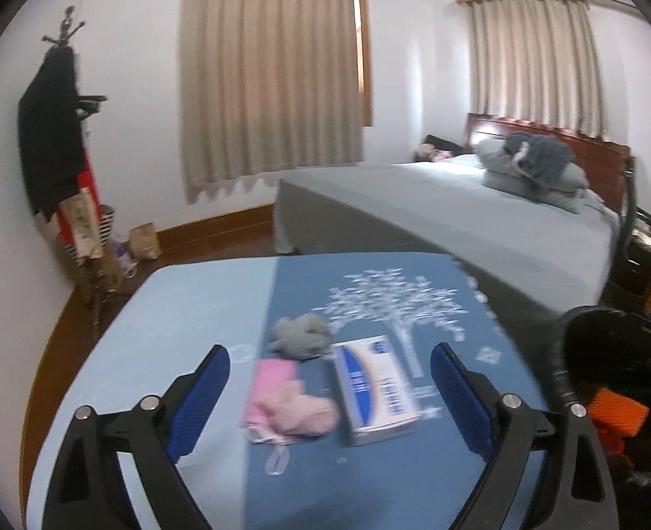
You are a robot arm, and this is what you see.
> what depth is the blue table seen at (190, 323) at
A. 486 millimeters
B. 336 millimeters
B
> Distance of the surface at (341, 71) from the lens?
A. 1879 millimeters
B. 3071 millimeters
A
> Need the closer of the grey crumpled wad seen at (299, 336) and the bed seen at (483, 217) to the camera.
A. the bed
B. the grey crumpled wad
B
> Is the surface at (204, 392) nearer the camera than the surface at (123, 349) is?
A. No
B. Yes
B
> Looking at this photo, what's the depth of the surface at (195, 330)?
A. 182 millimeters
B. 57 millimeters
C. 323 millimeters
D. 102 millimeters
C
> What's the camera's distance to the surface at (322, 332)?
A. 275 millimeters
B. 167 millimeters
C. 454 millimeters
D. 101 millimeters
A
> Which of the surface at (419, 119) and the surface at (157, 149) is the camera farther from?
A. the surface at (157, 149)
B. the surface at (419, 119)
B
